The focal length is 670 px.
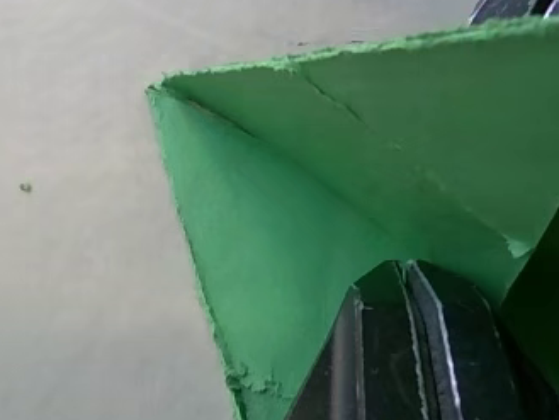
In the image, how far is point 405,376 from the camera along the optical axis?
0.064 m

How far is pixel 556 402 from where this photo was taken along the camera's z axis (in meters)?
0.063

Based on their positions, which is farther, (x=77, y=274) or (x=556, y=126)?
(x=77, y=274)

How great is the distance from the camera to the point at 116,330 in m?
0.103

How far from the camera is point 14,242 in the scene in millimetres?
113

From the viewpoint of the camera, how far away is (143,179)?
0.386 ft

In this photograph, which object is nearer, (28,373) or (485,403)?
(485,403)

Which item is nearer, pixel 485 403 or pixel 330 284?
pixel 485 403

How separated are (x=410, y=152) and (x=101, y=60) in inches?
3.17

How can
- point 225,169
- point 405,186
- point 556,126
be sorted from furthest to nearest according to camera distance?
1. point 225,169
2. point 405,186
3. point 556,126

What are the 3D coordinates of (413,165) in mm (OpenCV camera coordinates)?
(15, -5, 75)

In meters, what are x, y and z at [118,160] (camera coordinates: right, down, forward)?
(-0.028, -0.008, 0.120)

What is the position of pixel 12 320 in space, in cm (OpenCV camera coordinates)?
(-4.0, 1.7, 10.5)

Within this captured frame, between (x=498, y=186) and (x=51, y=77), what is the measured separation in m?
0.093

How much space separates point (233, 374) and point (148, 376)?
12mm

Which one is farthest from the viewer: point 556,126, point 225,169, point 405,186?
point 225,169

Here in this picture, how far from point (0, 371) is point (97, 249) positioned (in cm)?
2.3

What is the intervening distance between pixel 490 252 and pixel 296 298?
32mm

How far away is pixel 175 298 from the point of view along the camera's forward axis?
105 millimetres

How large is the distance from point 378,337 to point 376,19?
0.286 ft

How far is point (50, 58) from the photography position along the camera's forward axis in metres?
0.134

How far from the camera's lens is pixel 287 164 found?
0.355 ft

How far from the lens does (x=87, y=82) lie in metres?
0.130
